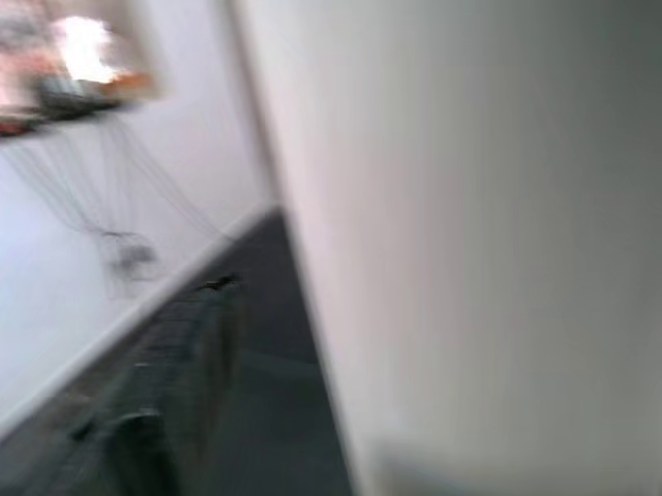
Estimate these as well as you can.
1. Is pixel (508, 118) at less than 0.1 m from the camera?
yes
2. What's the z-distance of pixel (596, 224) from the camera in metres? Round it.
The camera is separated from pixel (596, 224) by 0.07 m.
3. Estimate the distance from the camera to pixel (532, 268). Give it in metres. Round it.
Along the camera's viewing axis, pixel (532, 268) is 0.08 m out.
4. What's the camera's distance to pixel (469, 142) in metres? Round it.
The distance from the camera to pixel (469, 142) comes out to 0.07 m.
